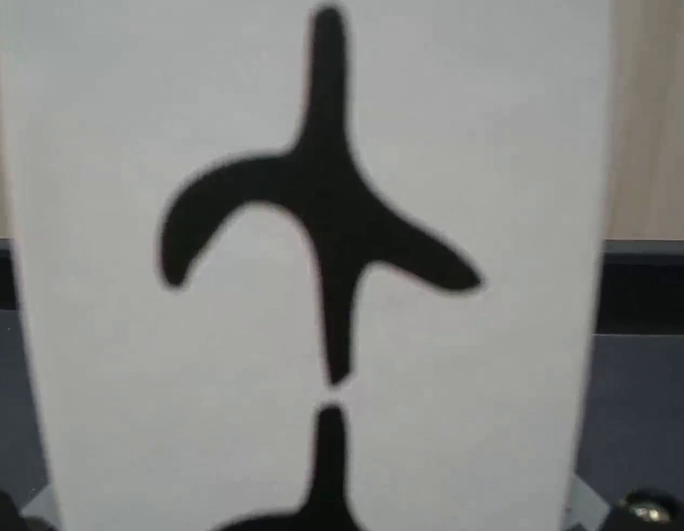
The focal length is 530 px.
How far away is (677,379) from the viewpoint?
0.783 ft

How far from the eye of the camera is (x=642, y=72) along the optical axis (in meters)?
1.071

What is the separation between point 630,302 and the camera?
9.65 inches

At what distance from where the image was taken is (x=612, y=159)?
1172 mm

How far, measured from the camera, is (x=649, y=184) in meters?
1.141

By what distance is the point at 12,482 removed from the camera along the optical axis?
0.739 ft

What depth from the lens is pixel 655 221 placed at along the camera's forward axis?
1.184m

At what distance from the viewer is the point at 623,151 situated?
114.4 cm

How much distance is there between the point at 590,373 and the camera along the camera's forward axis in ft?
0.819
